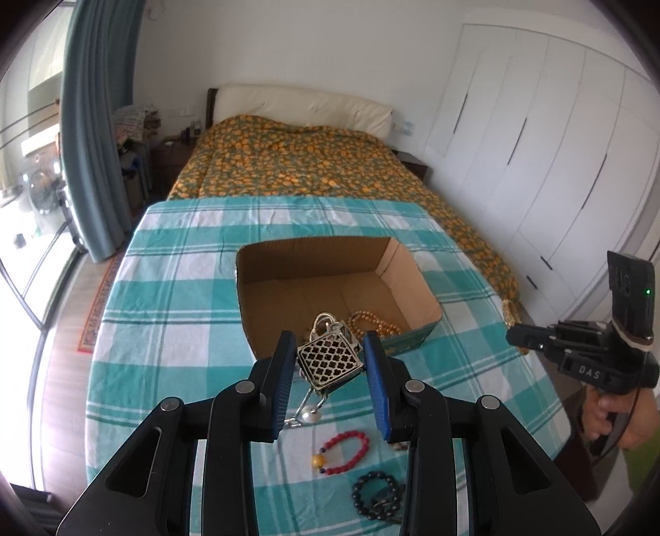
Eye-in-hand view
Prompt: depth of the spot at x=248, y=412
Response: Approximately 0.06 m

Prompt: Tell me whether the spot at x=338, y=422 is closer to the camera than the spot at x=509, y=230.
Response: Yes

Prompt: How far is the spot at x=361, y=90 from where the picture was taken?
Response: Approximately 2.00 m

